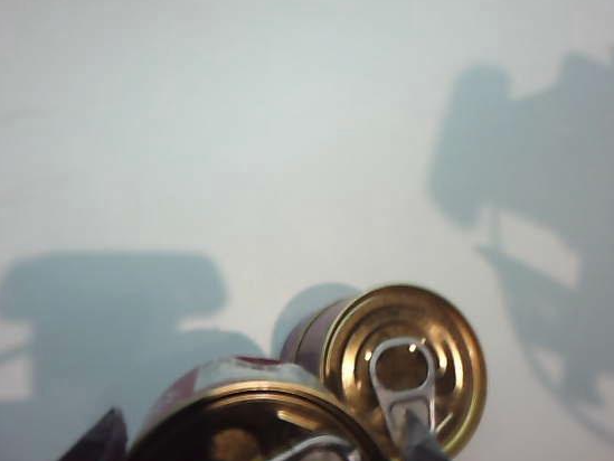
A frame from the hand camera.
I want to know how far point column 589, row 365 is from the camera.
Roughly 247 mm from the viewpoint.
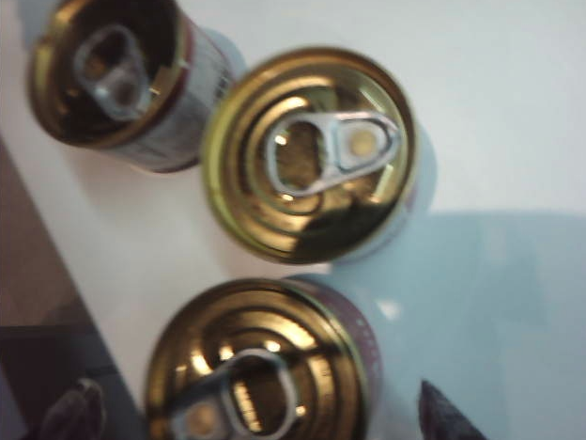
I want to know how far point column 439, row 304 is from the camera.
Roughly 124 mm from the viewpoint.
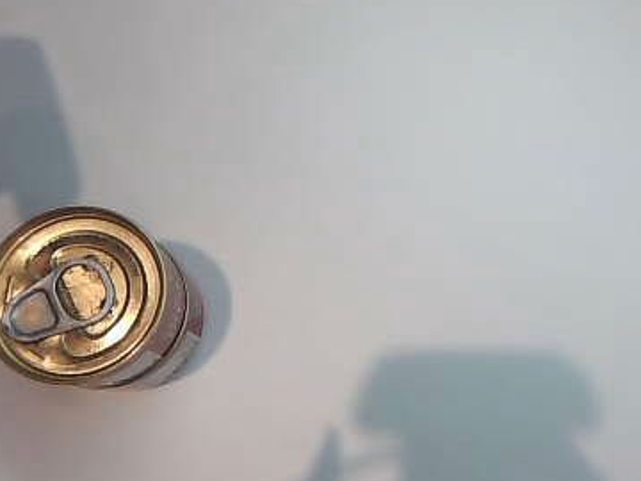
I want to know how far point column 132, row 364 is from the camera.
Roughly 264 mm from the viewpoint.
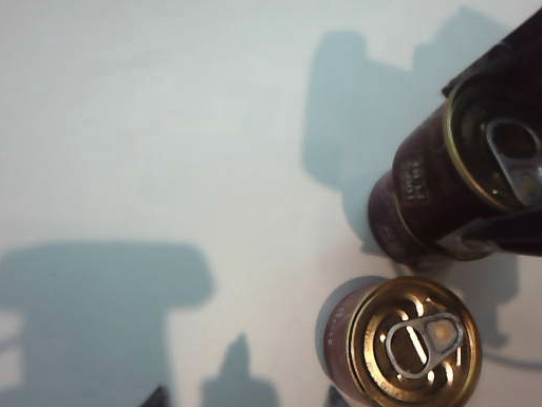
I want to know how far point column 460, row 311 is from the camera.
Roughly 183 mm from the viewpoint.
